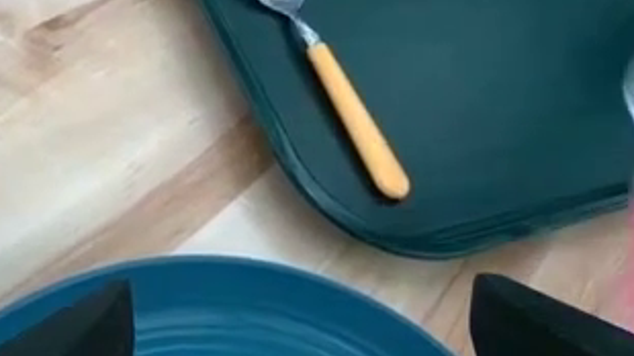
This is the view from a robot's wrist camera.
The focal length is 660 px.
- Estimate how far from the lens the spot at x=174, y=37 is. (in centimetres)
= 35.5
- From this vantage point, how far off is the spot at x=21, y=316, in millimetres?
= 210
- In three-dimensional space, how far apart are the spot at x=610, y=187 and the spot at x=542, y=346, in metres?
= 0.367
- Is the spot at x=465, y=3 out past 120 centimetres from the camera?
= No.
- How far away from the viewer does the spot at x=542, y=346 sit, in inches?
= 3.5
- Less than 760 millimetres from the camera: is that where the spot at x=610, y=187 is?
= Yes.
